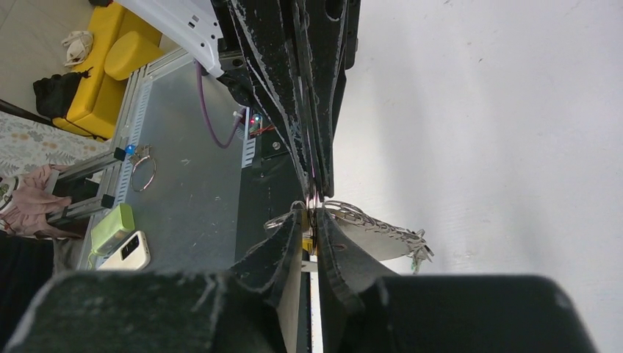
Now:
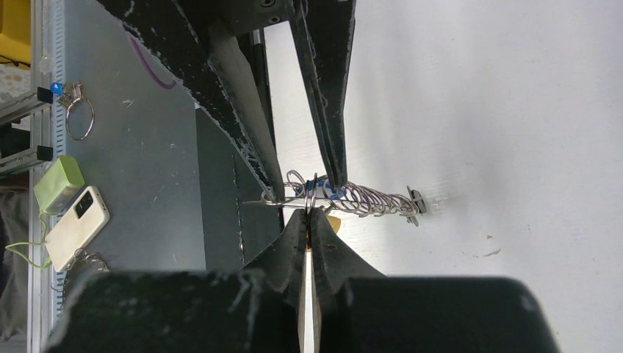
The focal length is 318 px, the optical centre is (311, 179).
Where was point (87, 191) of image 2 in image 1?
[136, 235]
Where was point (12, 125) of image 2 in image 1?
[86, 178]
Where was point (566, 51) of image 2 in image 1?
[568, 126]
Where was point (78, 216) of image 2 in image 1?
[123, 258]
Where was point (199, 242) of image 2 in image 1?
hidden
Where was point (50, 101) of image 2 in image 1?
[122, 159]
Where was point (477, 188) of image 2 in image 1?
[494, 244]
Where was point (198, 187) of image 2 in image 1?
[234, 235]
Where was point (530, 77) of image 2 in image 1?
[538, 147]
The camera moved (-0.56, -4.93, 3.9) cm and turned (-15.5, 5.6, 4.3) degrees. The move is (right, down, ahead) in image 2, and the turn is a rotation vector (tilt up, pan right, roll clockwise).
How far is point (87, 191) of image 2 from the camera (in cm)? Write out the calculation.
Match in image 1: (136, 235)
Lens distortion: small
Corrected for the turn = (136, 235) rotated by (15.5, -5.6, -4.3) degrees = (98, 164)
Parallax in y = 164 − 191 = -27 px
Pixels from centre = 164 − 179 = -15 px
Depth = (focal length × move down − pixels from centre × move ahead) ÷ parallax = (318 × (-4.93) − (-15) × 3.9) ÷ (-27) = (-1567.74 − (-58.5)) ÷ (-27) = -1509.24 ÷ (-27) = 55.9 cm
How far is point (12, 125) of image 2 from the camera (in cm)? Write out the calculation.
Match in image 1: (86, 178)
Lens distortion: small
Corrected for the turn = (86, 178) rotated by (15.5, -5.6, -4.3) degrees = (24, 107)
Parallax in y = 107 − 125 = -18 px
Pixels from centre = 107 − 179 = -72 px
Depth = (focal length × move down − pixels from centre × move ahead) ÷ parallax = (318 × (-4.93) − (-72) × 3.9) ÷ (-18) = (-1567.74 − (-280.8)) ÷ (-18) = -1286.94 ÷ (-18) = 71.5 cm
